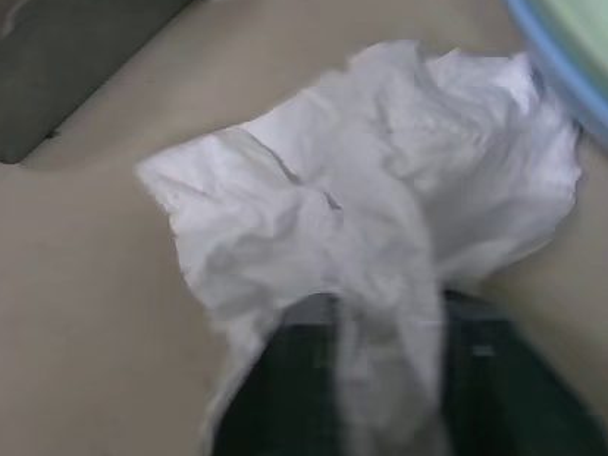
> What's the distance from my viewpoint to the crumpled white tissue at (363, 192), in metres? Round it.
0.10
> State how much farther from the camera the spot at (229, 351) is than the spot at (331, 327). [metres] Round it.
0.02
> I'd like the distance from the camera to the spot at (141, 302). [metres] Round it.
0.11
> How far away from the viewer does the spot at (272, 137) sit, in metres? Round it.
0.11
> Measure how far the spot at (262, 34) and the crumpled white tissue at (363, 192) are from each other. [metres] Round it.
0.06
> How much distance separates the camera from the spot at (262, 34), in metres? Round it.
0.13
